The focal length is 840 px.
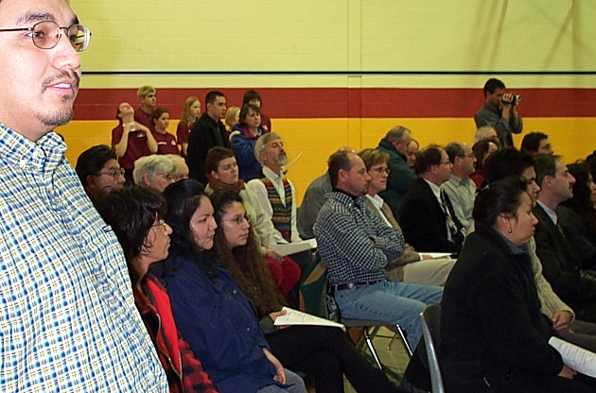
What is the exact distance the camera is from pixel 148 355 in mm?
1280

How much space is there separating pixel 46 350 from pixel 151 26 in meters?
7.73

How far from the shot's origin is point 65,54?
120 cm

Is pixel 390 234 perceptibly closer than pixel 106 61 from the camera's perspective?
Yes

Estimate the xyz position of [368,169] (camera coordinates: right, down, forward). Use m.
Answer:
(0.43, -0.17, 5.20)

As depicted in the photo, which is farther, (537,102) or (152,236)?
(537,102)

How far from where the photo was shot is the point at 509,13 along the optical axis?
31.0 ft

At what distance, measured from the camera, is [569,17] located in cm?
964

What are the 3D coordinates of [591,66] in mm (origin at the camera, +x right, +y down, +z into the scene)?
(3321, -1474, 9724)

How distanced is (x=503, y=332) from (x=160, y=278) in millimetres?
1301

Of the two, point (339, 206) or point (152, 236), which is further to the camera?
point (339, 206)

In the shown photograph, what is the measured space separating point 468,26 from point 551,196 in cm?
501

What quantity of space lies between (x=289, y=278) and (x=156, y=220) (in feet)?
6.39

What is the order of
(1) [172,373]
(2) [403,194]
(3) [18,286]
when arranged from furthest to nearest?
(2) [403,194] → (1) [172,373] → (3) [18,286]

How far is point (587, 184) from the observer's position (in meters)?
5.10

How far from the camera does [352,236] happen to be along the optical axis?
443 cm

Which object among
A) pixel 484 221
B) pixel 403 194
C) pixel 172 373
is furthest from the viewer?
pixel 403 194

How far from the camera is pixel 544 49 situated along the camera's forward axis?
31.4 feet

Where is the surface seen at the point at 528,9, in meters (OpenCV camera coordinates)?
(2.56, -2.08, 9.53)

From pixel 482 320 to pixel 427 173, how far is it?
2539mm

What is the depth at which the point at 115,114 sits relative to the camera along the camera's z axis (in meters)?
8.34

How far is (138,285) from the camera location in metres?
2.67

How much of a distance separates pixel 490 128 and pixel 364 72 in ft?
5.81
